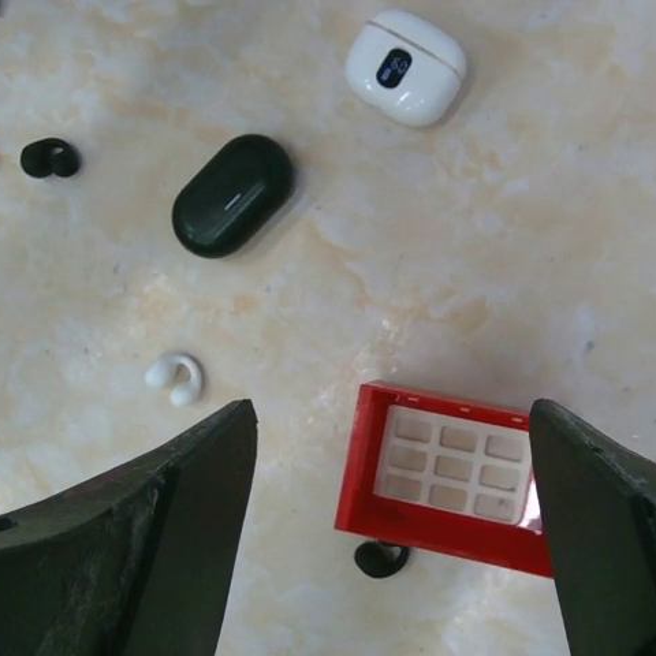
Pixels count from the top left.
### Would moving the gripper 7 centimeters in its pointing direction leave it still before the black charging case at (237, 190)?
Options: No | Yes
Yes

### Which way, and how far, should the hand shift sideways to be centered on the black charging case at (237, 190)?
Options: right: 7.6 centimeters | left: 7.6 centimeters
left: 7.6 centimeters

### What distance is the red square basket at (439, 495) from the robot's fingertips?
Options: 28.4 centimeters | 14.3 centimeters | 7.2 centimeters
14.3 centimeters

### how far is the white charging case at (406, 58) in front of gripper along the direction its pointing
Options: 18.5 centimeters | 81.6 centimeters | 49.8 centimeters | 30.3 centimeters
18.5 centimeters

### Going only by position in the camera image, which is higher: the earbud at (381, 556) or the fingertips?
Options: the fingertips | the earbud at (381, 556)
the fingertips

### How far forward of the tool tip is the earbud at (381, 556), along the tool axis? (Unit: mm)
18 millimeters

